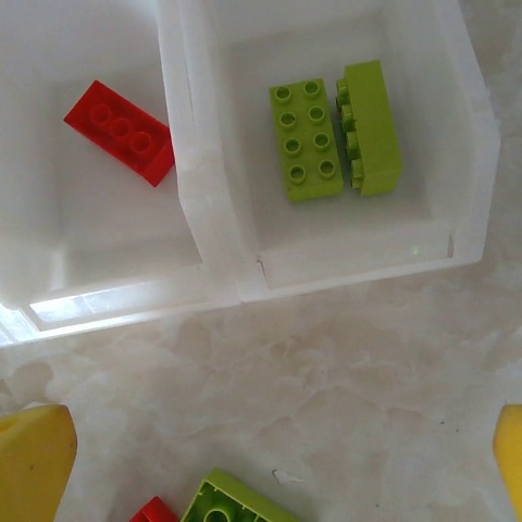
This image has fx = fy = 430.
If the arms must not cross, with one working from the image's left and the other from its right, which object goes to the right arm, the lime green lego seen at (373, 149) or the red lego seen at (138, 140)?
the lime green lego

In a Ken Burns effect going from the lime green lego seen at (373, 149) to the red lego seen at (138, 140), does the view drift left or right?
left

Were the photo printed and hung upside down on a wall, which of the red lego seen at (138, 140) or the lime green brick seen at (223, 499) would be seen nearer the ceiling?
the lime green brick

